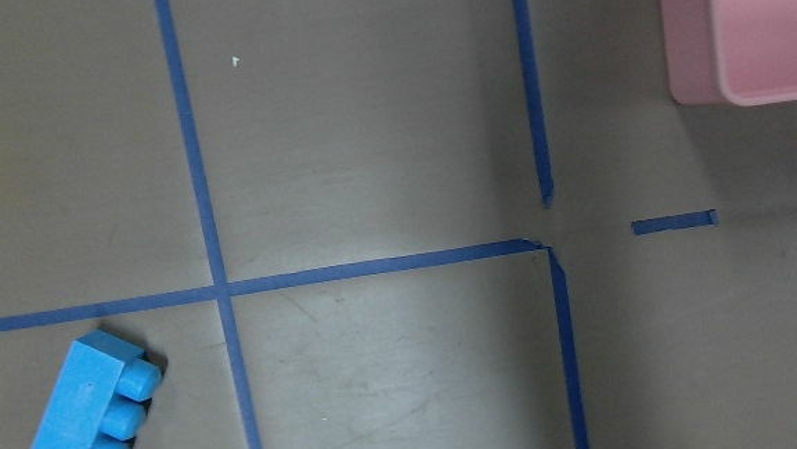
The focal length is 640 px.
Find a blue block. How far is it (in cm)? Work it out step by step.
Pixel: (93, 409)
Edges: (54, 390), (140, 426)
Size in the image = sqrt((140 - 54)**2 + (426 - 390)**2) = 93 px
True size ~ 6.2 cm
Depth = focal length * true size / size in the image = 640 * 6.2 / 93 = 42.7 cm
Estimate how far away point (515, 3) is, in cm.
43.5
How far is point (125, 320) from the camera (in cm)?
46.5
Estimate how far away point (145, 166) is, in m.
0.450
